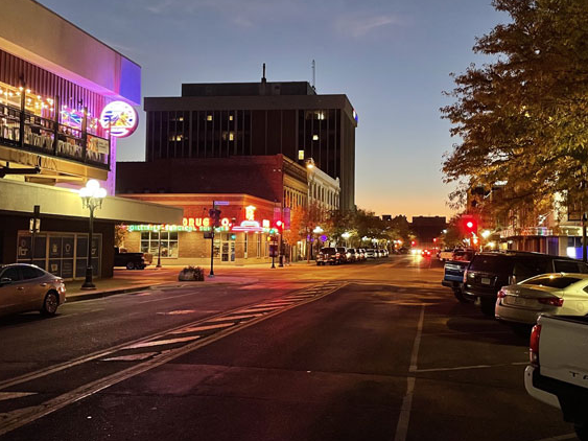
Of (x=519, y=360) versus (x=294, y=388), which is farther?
(x=519, y=360)

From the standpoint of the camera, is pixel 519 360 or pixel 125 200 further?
pixel 125 200

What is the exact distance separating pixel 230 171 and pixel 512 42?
5886 centimetres

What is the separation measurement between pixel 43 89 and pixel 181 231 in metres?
34.4

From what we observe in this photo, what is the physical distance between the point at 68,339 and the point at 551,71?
11.6 m

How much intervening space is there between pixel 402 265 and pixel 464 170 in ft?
125

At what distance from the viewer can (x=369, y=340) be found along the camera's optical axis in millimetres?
12385

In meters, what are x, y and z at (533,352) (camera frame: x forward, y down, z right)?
(5.57, 1.28, 2.31)

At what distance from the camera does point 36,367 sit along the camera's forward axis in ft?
31.3

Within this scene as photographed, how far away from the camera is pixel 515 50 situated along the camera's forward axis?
62.3 feet

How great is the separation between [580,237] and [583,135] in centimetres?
3602

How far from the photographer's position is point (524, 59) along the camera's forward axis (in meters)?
17.3

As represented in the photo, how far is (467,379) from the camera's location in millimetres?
8743

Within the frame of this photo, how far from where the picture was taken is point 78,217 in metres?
27.5

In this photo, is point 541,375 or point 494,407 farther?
point 494,407

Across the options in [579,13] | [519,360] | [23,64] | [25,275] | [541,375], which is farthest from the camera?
[23,64]

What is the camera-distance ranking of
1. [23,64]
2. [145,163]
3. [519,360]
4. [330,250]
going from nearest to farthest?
[519,360] → [23,64] → [330,250] → [145,163]

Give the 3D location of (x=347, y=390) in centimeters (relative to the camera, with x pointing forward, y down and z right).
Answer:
(800, 229, 73)

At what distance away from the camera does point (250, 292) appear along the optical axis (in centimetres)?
2556

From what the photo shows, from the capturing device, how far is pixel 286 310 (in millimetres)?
17480

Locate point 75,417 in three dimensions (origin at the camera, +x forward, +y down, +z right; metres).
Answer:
(6.72, 2.15, -2.36)

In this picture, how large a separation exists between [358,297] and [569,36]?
12.9 meters

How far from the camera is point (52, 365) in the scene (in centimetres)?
971
